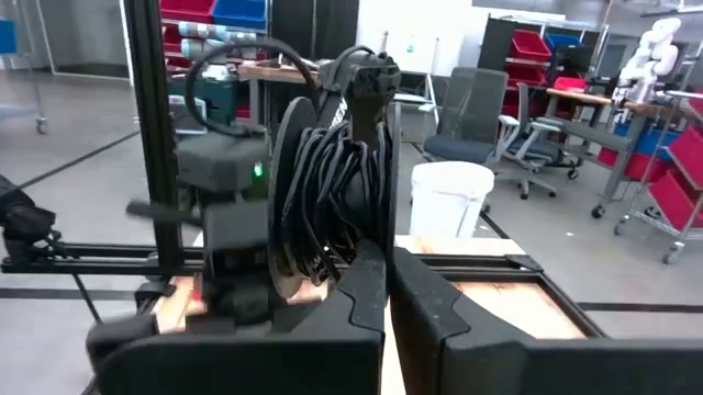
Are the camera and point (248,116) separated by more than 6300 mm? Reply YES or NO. NO.
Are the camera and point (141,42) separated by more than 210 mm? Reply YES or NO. YES.
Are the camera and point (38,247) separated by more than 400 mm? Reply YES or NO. YES.
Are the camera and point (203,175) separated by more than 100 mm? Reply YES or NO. YES.
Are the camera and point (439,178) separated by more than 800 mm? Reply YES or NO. YES.
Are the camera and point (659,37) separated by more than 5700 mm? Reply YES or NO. NO.
